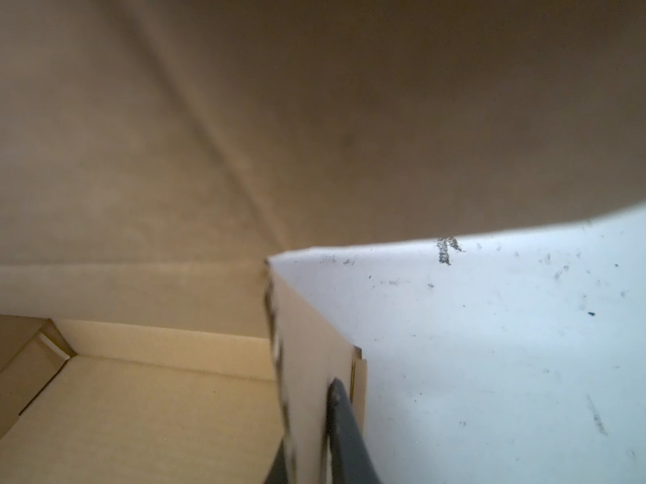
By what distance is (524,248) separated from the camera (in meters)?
0.277

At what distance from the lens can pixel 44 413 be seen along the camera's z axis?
0.737 feet

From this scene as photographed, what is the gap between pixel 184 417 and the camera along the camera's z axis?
0.212 m

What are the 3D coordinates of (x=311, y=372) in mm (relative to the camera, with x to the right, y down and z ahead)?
(-3, 34, 77)

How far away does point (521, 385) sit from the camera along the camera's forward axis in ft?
0.645

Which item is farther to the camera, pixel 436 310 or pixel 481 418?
pixel 436 310

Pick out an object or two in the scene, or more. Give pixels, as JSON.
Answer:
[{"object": "lid", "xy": [313, 105]}]

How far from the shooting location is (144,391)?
0.751 ft

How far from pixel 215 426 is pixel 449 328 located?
0.650ft

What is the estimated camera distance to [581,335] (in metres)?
0.214

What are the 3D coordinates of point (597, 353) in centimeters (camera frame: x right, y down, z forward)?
(20.3, 7.7, 20.4)

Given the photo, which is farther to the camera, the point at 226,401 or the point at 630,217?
the point at 630,217

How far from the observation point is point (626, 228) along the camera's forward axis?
10.84 inches

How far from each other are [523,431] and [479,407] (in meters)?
0.026

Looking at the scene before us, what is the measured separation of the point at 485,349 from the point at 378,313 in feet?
0.284

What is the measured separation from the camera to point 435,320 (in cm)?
23.9

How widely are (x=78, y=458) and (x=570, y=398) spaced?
351 millimetres
